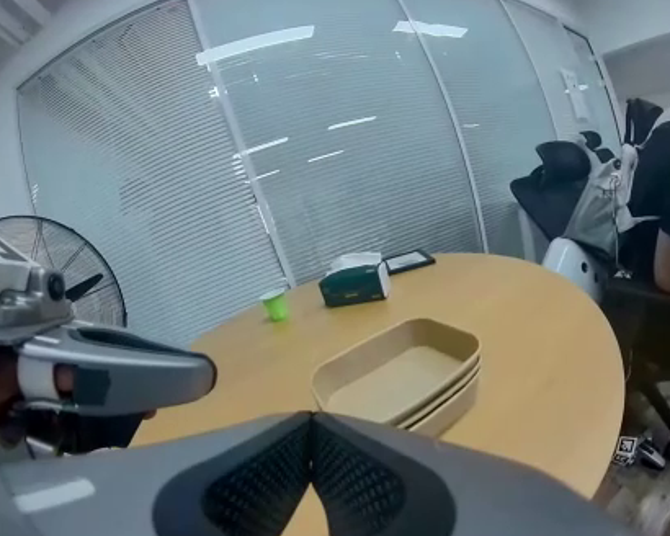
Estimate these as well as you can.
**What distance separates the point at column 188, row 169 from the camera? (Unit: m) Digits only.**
0.919

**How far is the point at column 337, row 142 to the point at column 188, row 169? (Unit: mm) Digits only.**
661

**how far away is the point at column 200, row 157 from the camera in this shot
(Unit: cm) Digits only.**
92.8

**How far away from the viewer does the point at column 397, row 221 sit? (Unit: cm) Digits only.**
119.2

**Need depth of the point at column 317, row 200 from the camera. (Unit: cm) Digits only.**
108.4

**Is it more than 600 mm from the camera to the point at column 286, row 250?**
yes

